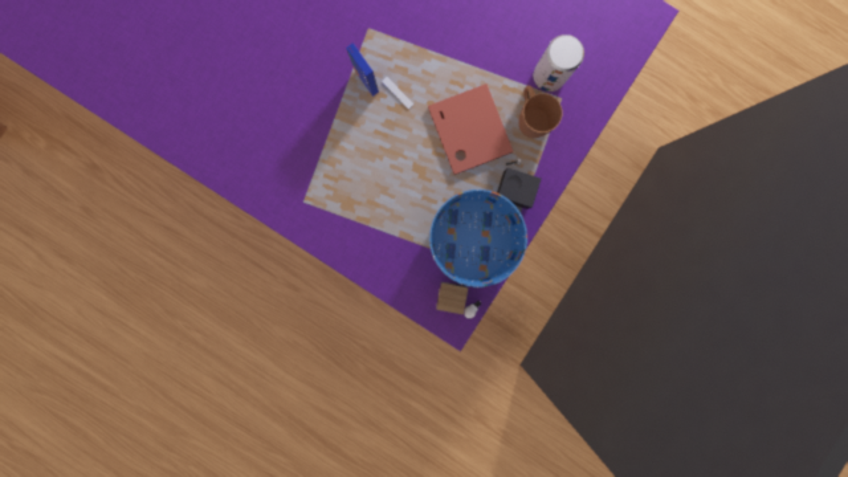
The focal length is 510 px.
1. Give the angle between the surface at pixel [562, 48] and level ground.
0°.
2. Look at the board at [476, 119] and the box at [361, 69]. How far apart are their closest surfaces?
102 mm.
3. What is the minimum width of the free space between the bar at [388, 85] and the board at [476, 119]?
29 mm.
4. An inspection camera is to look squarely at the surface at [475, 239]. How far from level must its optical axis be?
90°.
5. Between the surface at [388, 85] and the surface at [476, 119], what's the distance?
188 mm.
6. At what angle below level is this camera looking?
89°.
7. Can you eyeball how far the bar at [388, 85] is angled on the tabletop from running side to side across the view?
46°.
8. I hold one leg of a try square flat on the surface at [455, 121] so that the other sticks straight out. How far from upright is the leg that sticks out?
0°.
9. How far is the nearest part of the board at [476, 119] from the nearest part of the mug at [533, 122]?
29 mm.
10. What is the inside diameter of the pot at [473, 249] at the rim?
169 mm.
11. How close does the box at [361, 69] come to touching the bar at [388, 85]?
17 mm.
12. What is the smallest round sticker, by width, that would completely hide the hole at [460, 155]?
23 mm.
